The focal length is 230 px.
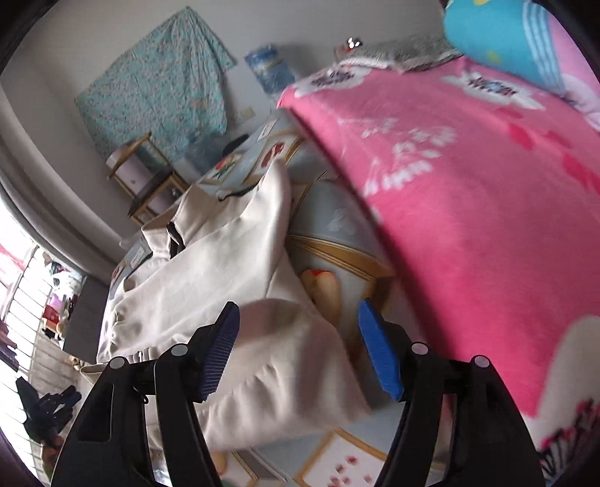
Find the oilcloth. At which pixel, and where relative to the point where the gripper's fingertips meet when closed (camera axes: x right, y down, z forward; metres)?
(337,232), offset (0.038, -0.051, 0.091)

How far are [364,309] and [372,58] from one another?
26.08 inches

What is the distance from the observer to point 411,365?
2.69 inches

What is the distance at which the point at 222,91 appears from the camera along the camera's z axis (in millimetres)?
1428

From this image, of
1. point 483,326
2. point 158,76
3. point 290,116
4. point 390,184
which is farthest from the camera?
point 158,76

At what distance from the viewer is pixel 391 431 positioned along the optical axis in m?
0.107

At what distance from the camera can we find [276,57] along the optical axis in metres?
1.203

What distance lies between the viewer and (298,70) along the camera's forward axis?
1.420 metres

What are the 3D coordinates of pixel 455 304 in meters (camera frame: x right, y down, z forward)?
(0.118, 0.043, 0.140)

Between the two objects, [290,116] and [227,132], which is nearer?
[290,116]

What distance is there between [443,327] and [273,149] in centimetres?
38.7

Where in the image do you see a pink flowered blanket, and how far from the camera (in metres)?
[468,187], 0.161 metres

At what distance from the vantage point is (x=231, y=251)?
28.6 cm

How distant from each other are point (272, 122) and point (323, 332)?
505 millimetres

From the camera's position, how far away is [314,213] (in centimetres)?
24.9

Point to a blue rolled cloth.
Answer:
(498, 33)

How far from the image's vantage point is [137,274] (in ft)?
1.334

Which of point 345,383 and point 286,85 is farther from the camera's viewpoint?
point 286,85

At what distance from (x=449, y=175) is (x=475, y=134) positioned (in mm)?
104

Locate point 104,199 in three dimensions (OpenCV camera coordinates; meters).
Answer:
(-1.482, -0.371, 1.276)
